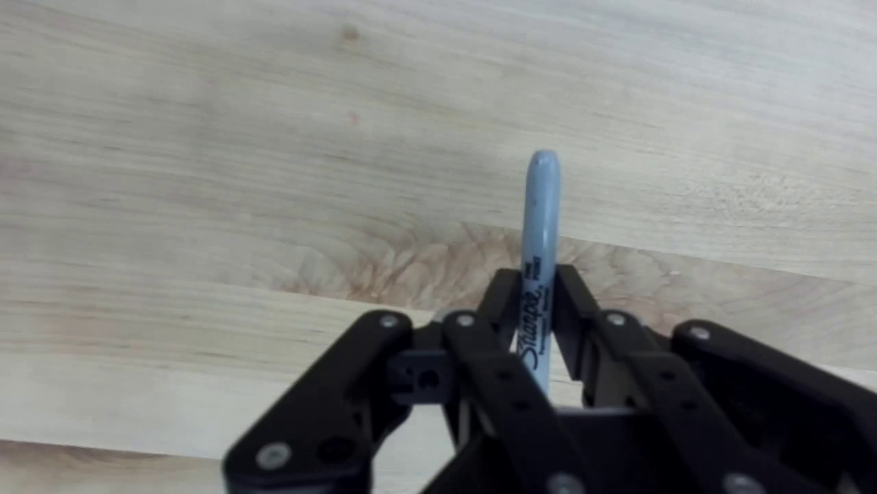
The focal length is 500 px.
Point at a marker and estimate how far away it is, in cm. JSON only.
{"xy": [541, 200], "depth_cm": 16.0}
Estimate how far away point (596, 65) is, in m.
0.206
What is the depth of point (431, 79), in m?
0.202
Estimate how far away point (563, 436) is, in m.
0.078
